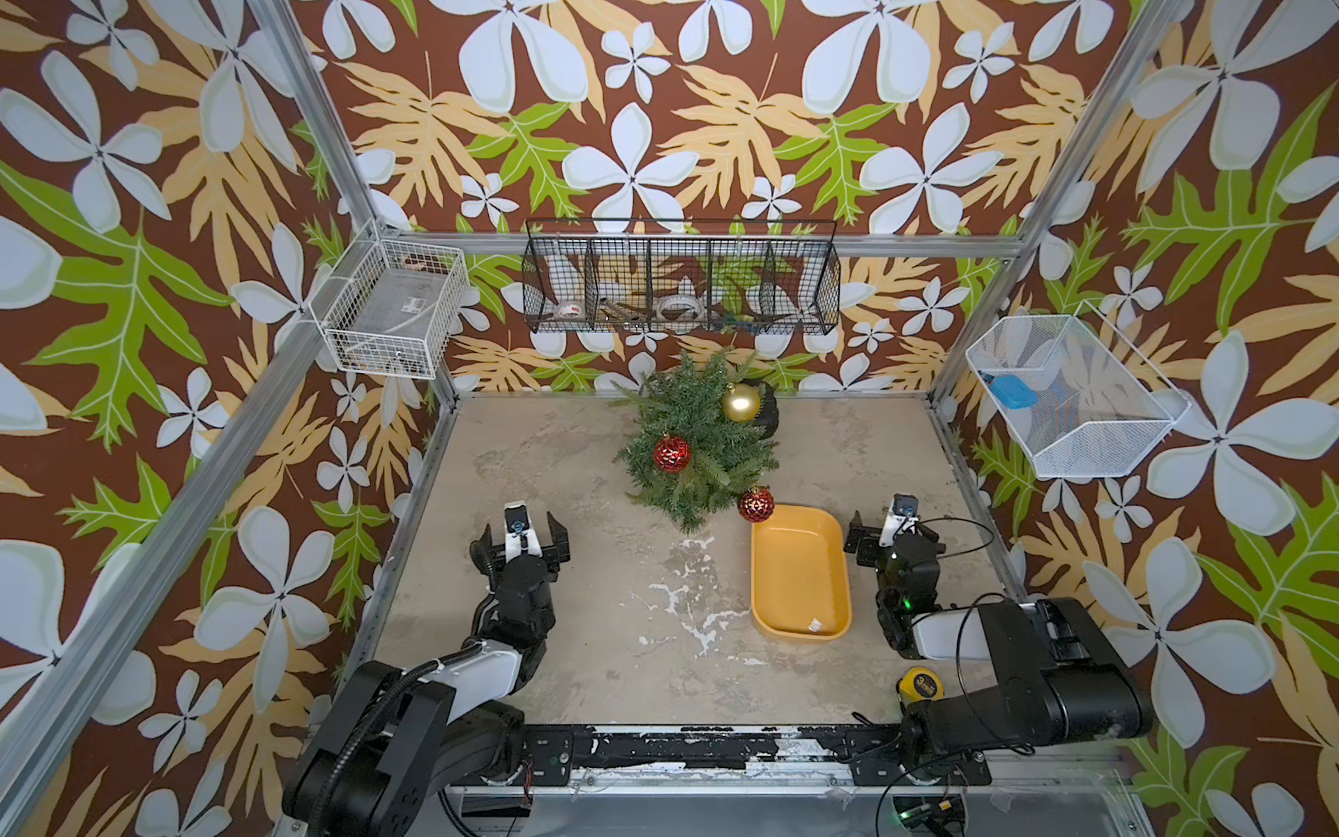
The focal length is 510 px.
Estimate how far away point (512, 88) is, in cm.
77.0
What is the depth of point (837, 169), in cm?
86.4
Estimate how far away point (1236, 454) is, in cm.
59.5
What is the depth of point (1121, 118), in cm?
76.9
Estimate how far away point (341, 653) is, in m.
0.874
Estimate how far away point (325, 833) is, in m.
0.407
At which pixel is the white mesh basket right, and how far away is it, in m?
(1101, 405), 0.791 m
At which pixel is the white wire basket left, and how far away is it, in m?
(390, 307), 0.870 m
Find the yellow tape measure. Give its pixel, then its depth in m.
(918, 683), 0.803 m
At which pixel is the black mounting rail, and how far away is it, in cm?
(856, 752), 75.6 cm
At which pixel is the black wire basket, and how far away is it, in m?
(782, 275), 0.991 m
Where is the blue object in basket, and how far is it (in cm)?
(1013, 391), 87.1 cm
